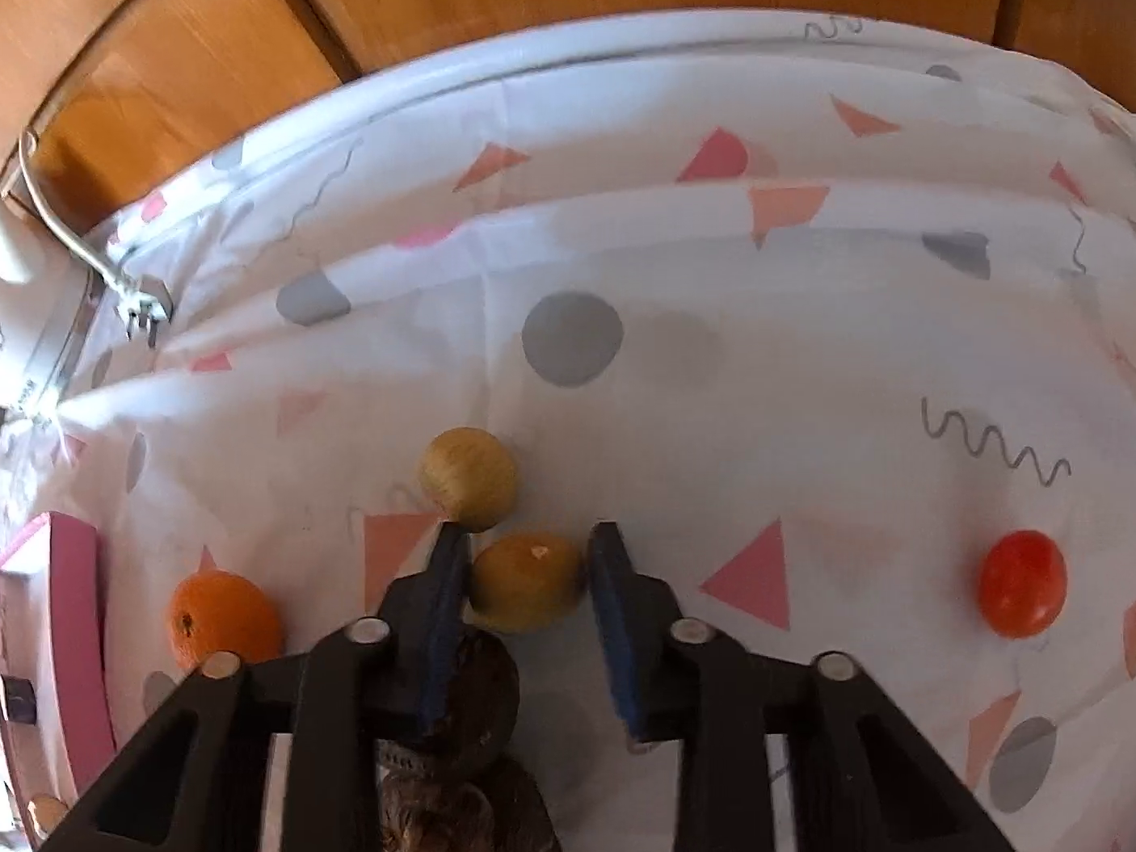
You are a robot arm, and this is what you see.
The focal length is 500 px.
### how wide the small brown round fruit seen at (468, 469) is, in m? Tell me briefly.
Maybe 0.027 m.

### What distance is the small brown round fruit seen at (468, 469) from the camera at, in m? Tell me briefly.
Its depth is about 0.121 m.

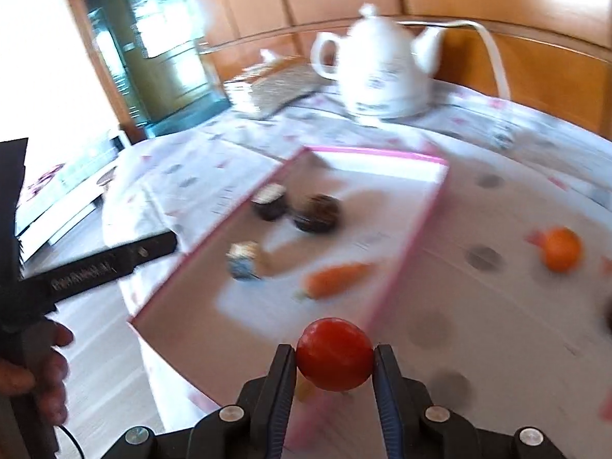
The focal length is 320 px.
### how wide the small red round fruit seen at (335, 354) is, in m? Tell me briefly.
Maybe 0.029 m.

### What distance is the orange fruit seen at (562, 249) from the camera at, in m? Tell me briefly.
Its depth is about 0.205 m.

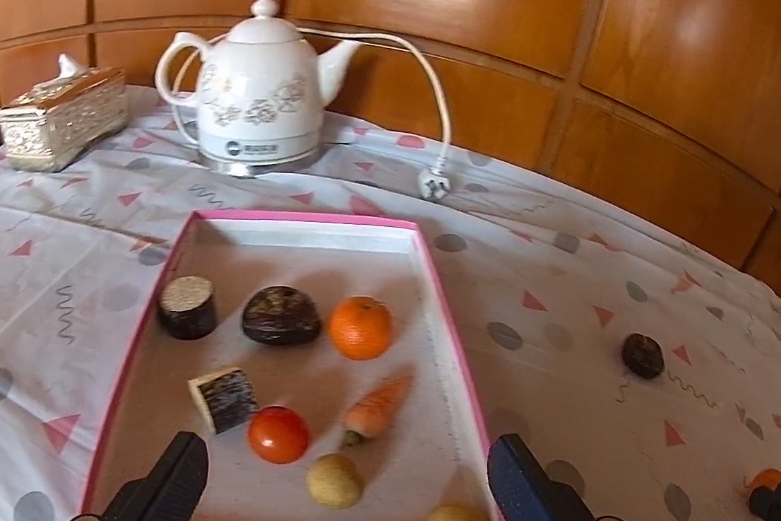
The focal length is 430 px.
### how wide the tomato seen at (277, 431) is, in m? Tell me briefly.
Maybe 0.030 m.

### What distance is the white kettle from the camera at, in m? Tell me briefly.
Its depth is about 0.398 m.

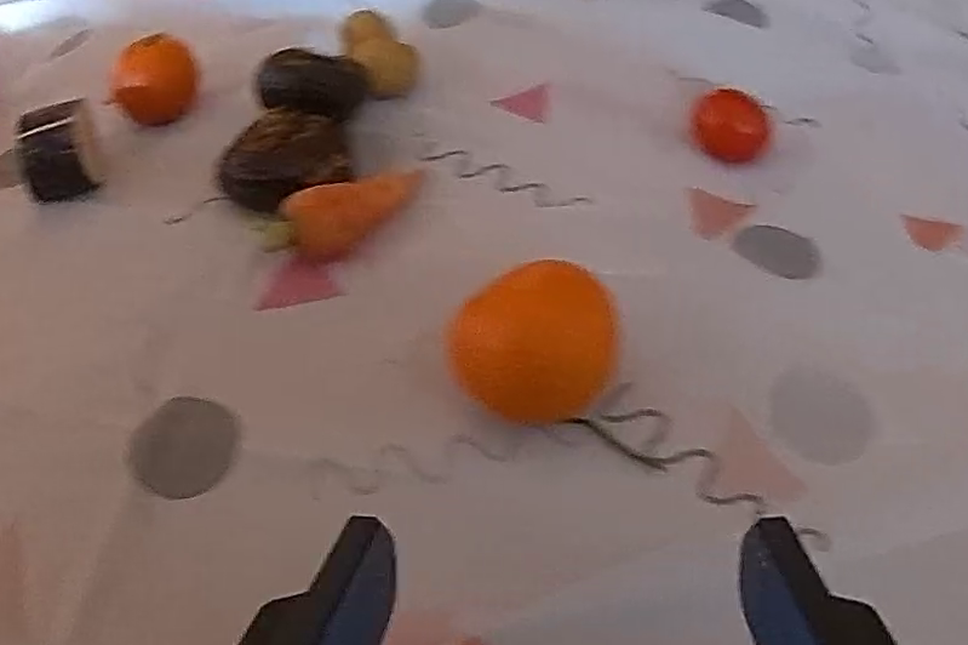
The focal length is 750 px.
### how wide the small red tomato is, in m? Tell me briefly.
Maybe 0.029 m.

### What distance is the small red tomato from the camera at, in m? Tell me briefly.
Its depth is about 0.261 m.

